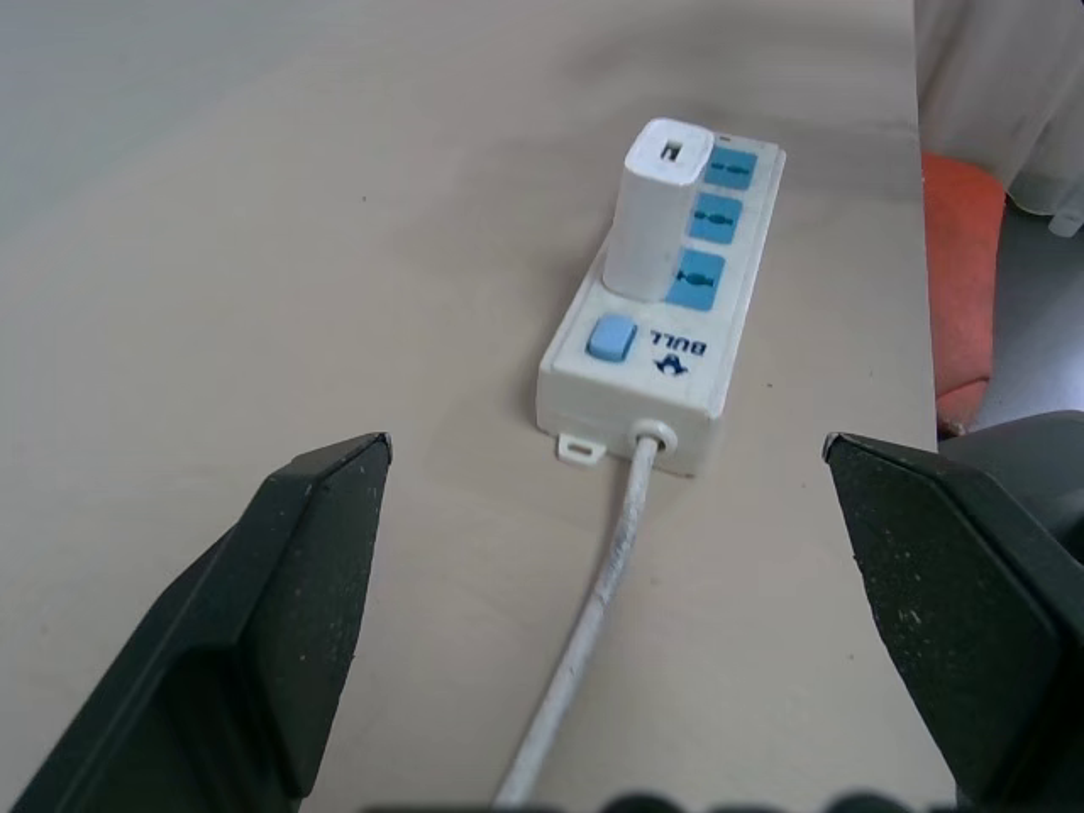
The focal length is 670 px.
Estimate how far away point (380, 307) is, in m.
0.268
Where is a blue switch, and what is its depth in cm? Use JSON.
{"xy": [615, 331], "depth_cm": 21.2}
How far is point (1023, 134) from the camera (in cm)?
117.5
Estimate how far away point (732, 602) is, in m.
0.193
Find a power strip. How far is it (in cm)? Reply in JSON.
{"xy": [637, 363], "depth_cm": 20.7}
